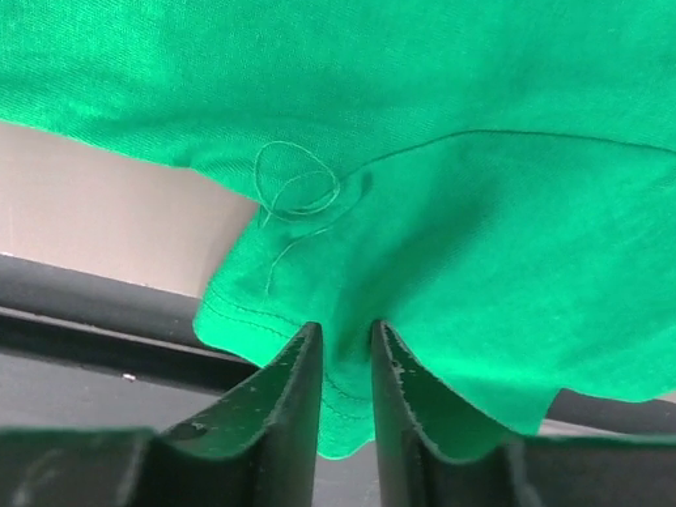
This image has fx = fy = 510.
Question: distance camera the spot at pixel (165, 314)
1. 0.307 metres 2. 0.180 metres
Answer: 2. 0.180 metres

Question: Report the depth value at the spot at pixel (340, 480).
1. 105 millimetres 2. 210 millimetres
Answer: 2. 210 millimetres

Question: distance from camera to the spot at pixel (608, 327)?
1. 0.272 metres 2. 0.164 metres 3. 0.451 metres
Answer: 2. 0.164 metres

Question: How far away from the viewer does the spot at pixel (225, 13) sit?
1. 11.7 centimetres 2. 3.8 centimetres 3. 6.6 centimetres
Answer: 1. 11.7 centimetres

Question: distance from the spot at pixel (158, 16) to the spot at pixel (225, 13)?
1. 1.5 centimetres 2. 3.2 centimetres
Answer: 1. 1.5 centimetres

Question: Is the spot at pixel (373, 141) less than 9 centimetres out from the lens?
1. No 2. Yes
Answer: 1. No

